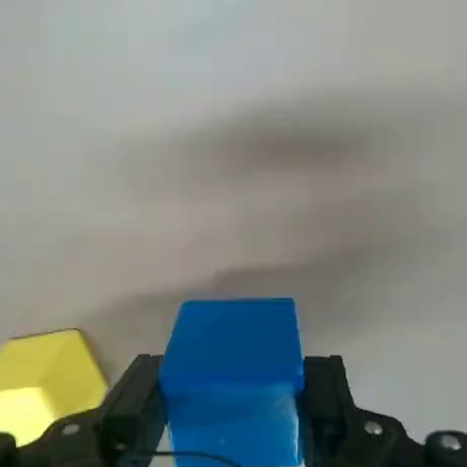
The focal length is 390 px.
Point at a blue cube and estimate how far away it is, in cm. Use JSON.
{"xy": [232, 390], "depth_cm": 11.9}
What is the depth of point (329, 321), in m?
0.23
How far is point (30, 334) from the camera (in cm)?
24.0
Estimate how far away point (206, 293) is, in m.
0.23
